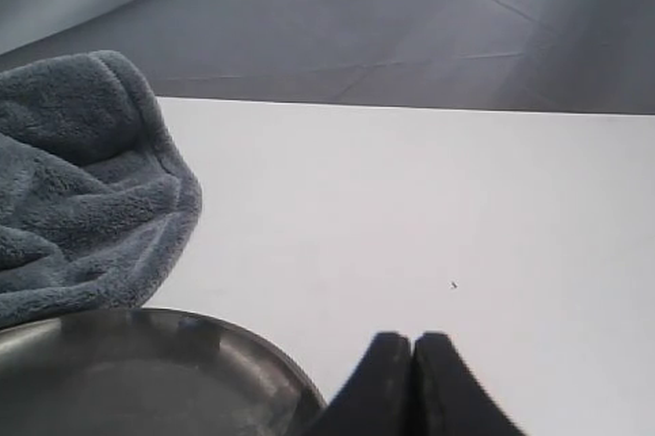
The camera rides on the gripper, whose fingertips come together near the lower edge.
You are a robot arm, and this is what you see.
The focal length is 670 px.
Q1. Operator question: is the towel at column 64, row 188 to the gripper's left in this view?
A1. Yes.

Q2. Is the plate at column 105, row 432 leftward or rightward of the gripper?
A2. Left.

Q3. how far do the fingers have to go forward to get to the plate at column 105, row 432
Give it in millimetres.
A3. 160 mm.

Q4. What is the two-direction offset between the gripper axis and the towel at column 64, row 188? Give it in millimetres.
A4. Left: 223 mm, down: 58 mm.

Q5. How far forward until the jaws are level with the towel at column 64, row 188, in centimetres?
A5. 33.3 cm.

